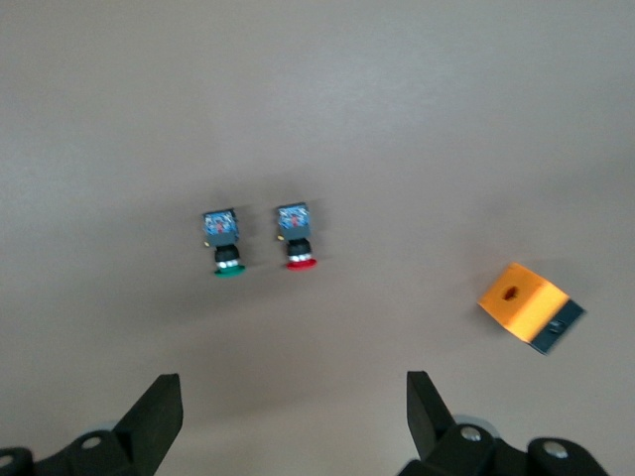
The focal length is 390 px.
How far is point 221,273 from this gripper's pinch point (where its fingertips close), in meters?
0.31

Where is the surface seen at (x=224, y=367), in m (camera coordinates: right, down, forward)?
(-0.128, 0.172, 0.514)

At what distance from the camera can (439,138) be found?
452 millimetres

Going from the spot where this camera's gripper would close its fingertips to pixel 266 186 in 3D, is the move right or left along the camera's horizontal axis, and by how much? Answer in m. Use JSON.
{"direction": "left", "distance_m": 0.053}

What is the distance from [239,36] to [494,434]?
636 mm

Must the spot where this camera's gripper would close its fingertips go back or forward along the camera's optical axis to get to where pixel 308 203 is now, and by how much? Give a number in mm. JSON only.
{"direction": "forward", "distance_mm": 302}

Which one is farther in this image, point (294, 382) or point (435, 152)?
point (294, 382)

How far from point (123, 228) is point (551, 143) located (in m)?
0.53

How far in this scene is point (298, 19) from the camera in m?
0.41

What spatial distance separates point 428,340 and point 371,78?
0.34 metres

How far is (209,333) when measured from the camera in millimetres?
501

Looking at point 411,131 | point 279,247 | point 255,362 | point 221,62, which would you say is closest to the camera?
point 221,62

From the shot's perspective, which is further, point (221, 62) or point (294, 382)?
point (294, 382)

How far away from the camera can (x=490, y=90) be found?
1.447 ft

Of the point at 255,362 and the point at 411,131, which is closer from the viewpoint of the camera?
the point at 411,131

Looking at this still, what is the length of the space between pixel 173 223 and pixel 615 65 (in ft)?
1.81

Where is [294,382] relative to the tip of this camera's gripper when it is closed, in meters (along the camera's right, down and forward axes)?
(-0.024, 0.136, 0.361)

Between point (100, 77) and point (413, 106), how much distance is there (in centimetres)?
35.2

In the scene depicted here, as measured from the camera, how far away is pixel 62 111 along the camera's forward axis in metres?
0.43

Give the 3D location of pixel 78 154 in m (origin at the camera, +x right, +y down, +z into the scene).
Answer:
(-0.278, -0.099, 0.439)

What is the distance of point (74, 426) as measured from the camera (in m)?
0.53

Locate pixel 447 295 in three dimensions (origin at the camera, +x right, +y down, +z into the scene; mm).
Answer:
(168, 73, 504)

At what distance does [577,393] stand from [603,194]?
11.40 inches

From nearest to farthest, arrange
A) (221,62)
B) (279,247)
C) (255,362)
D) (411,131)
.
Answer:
(221,62), (411,131), (279,247), (255,362)

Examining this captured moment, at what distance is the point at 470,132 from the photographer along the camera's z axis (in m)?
0.45

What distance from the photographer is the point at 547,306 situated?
0.43m

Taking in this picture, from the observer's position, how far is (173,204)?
1.505ft
